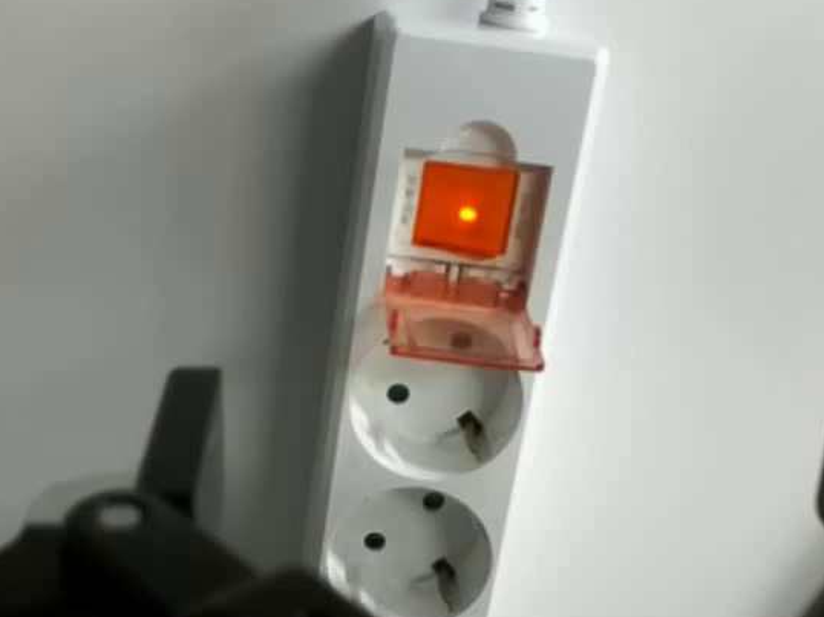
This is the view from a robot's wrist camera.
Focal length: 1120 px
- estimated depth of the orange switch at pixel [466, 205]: 0.248 meters.
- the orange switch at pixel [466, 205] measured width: 0.021 meters.
